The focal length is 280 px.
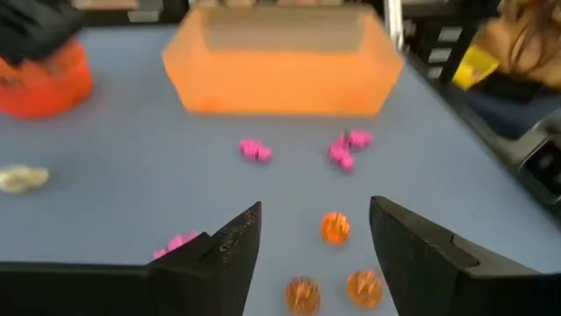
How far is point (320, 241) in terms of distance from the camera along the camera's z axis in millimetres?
220

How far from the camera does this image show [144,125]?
1.025 feet

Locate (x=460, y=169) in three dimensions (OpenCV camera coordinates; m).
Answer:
(0.176, 0.009, 0.280)

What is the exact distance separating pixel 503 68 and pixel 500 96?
0.138m

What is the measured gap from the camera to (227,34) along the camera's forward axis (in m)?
0.426

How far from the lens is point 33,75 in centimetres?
29.5

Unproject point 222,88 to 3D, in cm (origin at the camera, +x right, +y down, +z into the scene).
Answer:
(-6.5, -7.8, 30.5)

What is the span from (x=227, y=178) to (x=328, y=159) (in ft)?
0.328

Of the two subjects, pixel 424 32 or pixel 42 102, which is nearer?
pixel 42 102

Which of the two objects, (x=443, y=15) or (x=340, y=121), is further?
(x=443, y=15)

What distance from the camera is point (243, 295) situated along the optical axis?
0.263 feet

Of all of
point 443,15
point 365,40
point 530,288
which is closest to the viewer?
point 530,288

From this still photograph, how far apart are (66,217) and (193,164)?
0.358 ft

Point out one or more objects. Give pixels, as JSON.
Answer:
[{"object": "tan tray", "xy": [280, 61]}]

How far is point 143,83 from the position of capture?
1.224ft

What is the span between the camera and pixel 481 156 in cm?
29.4

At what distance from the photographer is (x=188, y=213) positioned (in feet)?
0.770

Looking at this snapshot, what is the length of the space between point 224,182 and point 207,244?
196 mm
